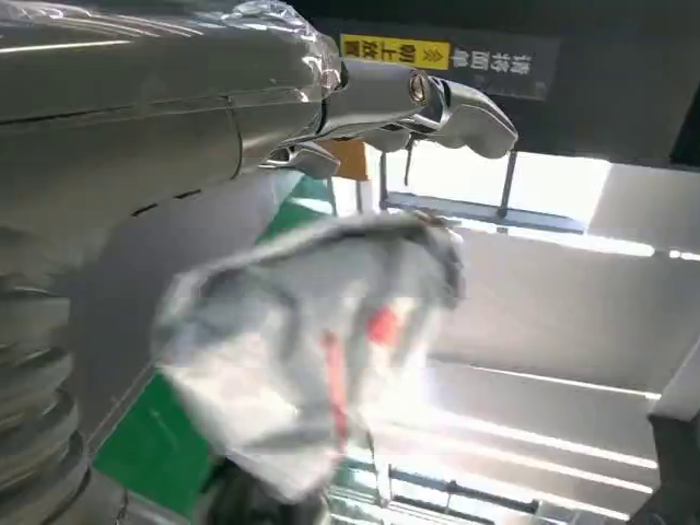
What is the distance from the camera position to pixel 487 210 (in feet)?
8.170

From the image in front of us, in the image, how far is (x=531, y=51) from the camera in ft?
1.162

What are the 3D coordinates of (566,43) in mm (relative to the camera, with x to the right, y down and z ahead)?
(166, -169, 342)

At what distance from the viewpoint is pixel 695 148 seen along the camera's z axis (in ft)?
1.163

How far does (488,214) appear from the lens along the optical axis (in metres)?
2.483

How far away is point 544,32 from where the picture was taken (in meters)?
0.343

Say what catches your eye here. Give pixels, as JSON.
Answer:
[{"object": "parcel", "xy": [311, 339]}]

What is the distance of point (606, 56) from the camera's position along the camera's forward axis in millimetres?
338

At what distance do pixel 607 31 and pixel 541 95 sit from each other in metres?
0.065

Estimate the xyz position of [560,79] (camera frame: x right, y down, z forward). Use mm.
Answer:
(169, -147, 359)

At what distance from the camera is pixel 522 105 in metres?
0.382

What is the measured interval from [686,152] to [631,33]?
0.112 meters

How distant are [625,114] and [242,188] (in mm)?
405

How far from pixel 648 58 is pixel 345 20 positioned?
23.9 cm

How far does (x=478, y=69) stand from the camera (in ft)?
1.232
